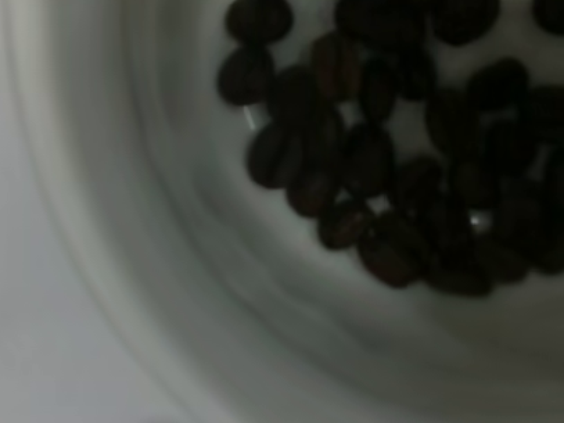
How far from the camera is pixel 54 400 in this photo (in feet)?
0.564

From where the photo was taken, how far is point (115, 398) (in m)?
0.170

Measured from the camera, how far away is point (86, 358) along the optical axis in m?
0.169

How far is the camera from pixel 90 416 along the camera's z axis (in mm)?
172

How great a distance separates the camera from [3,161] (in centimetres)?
16.5

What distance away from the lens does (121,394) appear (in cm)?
17.0
